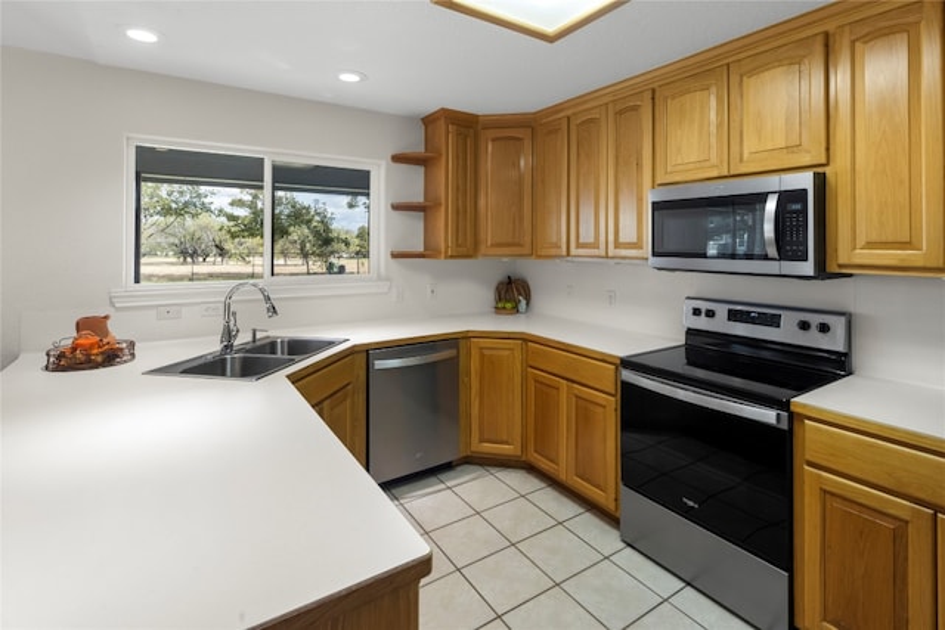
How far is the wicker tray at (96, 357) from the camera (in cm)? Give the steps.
Opposite edges: (45, 356), (135, 353)
Real span ≈ 37.7 cm
Apparent span = √((135 − 45)² + (356 − 353)²) = 90 px
Focal length ≈ 480 px
Depth = focal length × real span ÷ apparent span = 480 × 37.7 ÷ 90 = 201.1 cm
